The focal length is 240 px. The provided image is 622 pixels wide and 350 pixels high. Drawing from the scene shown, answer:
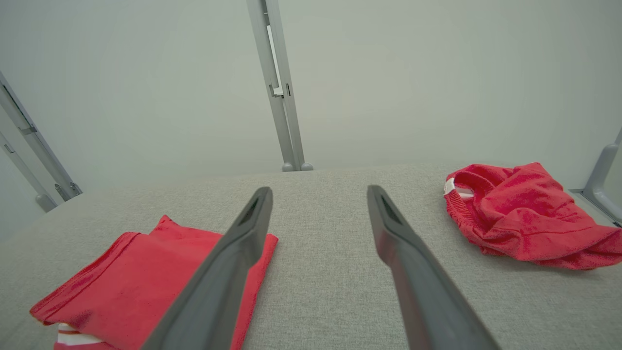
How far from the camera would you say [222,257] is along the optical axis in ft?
0.232

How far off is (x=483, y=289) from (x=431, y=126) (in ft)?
1.852

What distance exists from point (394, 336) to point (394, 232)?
187 mm

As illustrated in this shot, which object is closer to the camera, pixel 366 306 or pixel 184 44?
pixel 366 306

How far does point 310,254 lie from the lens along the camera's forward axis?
0.301 metres

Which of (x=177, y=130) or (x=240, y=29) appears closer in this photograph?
(x=240, y=29)

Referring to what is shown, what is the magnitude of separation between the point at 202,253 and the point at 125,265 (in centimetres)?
8.8

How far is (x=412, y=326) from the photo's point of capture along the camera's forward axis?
0.063 metres

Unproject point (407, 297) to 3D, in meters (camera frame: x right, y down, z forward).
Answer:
(0.028, 0.035, 0.068)

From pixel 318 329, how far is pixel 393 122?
2.032ft

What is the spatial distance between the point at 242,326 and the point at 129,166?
3.278 ft

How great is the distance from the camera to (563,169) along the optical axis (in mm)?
713

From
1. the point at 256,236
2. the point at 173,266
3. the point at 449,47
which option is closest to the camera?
the point at 256,236

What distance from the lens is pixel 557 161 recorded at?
27.65 inches

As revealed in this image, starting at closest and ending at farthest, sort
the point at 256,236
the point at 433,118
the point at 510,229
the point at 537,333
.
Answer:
1. the point at 256,236
2. the point at 537,333
3. the point at 510,229
4. the point at 433,118

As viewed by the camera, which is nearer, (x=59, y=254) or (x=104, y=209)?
(x=59, y=254)

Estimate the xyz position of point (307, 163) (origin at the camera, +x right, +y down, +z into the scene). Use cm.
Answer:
(-1.1, -3.6, 83.1)

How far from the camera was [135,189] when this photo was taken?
1.821 ft

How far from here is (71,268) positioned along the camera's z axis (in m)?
0.342

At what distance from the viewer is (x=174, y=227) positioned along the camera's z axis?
34.9cm

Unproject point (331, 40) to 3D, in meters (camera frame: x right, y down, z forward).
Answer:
(0.056, -0.353, 0.629)

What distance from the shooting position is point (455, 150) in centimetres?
73.0

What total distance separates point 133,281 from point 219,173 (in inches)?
26.79
